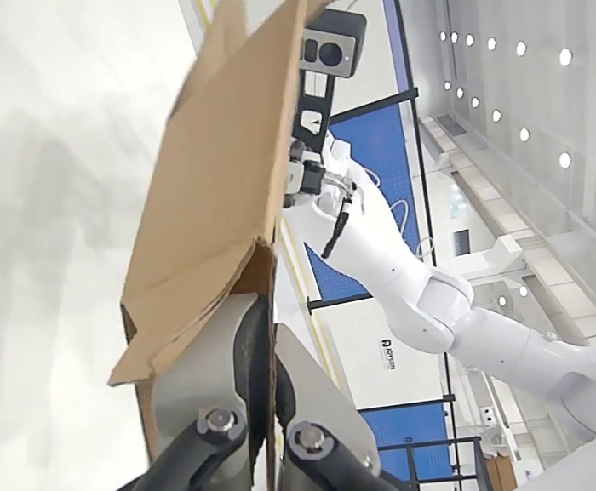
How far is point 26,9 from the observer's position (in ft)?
1.017

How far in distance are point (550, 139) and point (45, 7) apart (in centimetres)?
618.3

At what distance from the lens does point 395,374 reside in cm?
378.8

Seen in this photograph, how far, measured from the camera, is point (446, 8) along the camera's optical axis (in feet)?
21.609

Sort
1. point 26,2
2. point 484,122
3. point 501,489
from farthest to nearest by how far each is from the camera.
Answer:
point 484,122 > point 501,489 > point 26,2

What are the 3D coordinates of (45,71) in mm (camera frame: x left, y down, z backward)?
(187, -130, -314)

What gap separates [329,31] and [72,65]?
0.683 ft

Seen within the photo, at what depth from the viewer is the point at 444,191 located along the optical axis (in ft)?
21.089

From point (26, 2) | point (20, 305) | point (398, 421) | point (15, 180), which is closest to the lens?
point (20, 305)

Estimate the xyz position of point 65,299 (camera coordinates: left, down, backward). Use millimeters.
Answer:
(162, 35, -272)

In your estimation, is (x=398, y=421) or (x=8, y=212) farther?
(x=398, y=421)

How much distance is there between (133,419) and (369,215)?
0.324 metres

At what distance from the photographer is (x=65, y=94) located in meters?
0.331

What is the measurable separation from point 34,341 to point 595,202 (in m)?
5.819

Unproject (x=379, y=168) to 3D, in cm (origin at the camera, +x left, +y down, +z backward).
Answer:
(-58.1, -54.3, -313.3)

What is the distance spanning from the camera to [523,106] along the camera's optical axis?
585.2 centimetres

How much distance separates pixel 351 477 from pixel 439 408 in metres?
4.061

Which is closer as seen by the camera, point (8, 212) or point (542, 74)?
point (8, 212)

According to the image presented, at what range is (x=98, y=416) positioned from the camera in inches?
10.55

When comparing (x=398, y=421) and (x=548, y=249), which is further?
(x=548, y=249)

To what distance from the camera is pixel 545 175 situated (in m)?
5.573

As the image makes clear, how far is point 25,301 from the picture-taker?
236mm

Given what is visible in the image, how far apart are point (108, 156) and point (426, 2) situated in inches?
291.74
